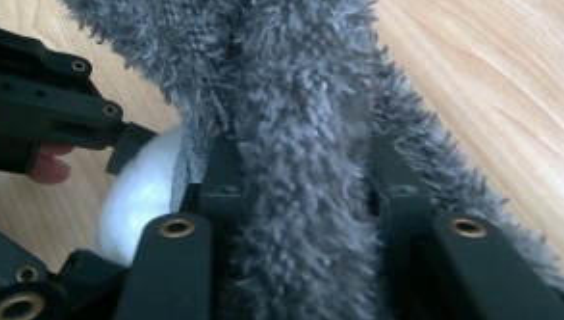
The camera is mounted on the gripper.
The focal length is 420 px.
(1) What's the distance from my viewpoint to the grey fuzzy knitted hat seen at (280, 99)? Reply in plain English.
Solution: It's 80 mm away.
(2) What's the distance from my viewpoint to pixel (380, 174)? Reply in plain English.
Solution: It's 82 mm away.
(3) What's the distance from my viewpoint to pixel (357, 278)? Reply in plain English.
Solution: It's 72 mm away.
